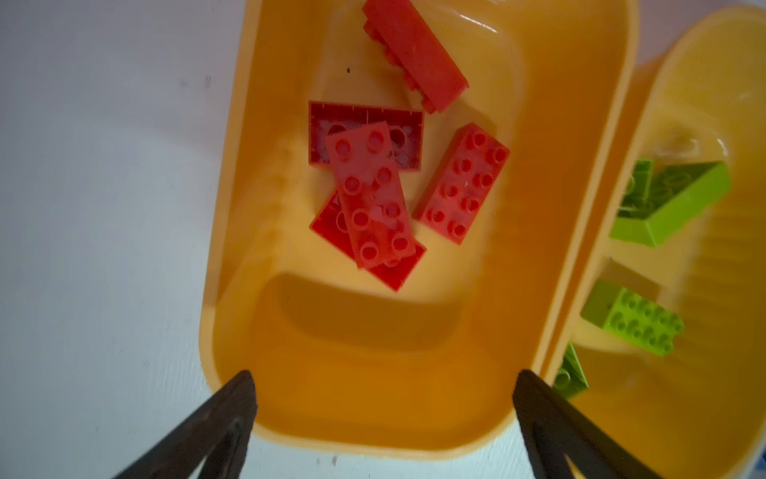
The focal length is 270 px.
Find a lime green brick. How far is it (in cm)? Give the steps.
Location: (623, 313)
Edges: (623, 338), (643, 297)
Apparent size = √((643 − 623)² + (338 − 297)²) = 46 px
Real size ≈ 3.1 cm
Distance = focal length × real size ÷ apparent size = 270 × 3.1 ÷ 46 = 18.2 cm
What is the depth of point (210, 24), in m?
0.154
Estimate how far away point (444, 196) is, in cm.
16.0
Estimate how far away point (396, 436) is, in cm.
14.2
